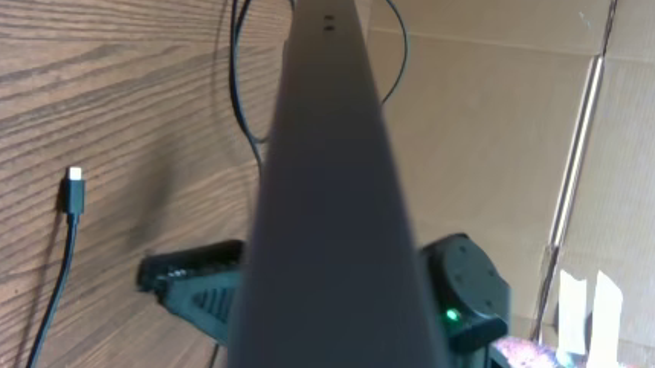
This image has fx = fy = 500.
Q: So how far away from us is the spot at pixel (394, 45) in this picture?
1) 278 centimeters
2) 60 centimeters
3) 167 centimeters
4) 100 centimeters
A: 4
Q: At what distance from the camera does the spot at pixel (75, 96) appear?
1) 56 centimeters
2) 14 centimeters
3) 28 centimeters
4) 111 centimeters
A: 3
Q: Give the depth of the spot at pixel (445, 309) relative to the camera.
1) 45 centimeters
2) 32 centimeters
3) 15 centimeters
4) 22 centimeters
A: 2
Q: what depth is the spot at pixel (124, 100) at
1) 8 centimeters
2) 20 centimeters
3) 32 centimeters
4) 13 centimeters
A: 3
